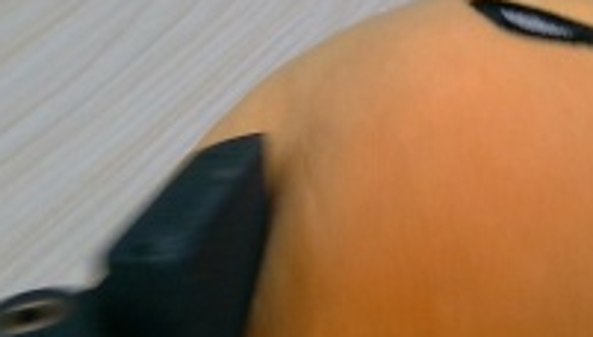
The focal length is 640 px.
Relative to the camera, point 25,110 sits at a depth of 0.271 meters.
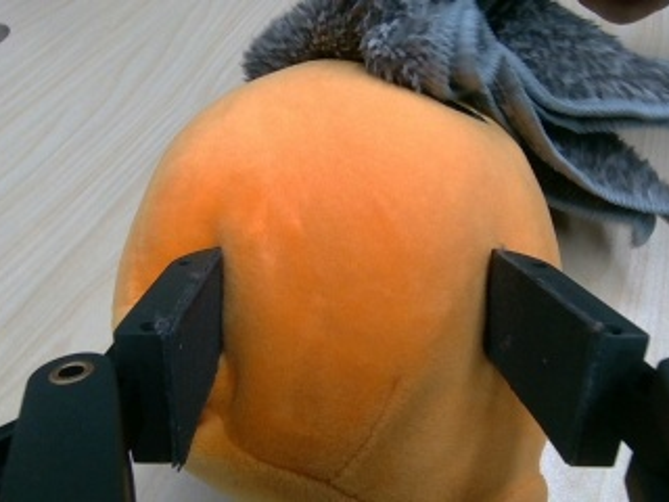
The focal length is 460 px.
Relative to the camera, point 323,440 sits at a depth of 0.089 meters.
